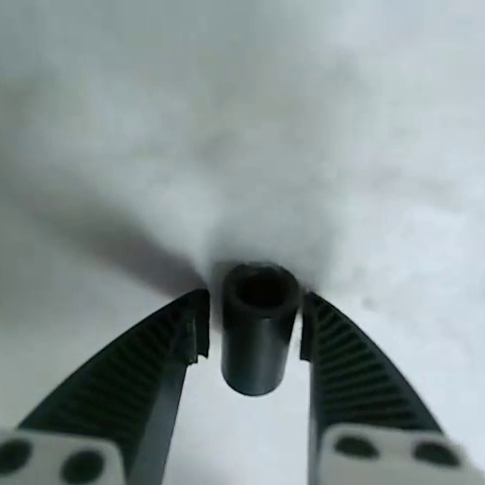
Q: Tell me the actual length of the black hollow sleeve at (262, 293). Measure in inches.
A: roughly 1.6 in
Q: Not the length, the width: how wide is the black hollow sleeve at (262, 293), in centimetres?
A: roughly 1.9 cm
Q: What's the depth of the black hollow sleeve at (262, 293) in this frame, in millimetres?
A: roughly 132 mm
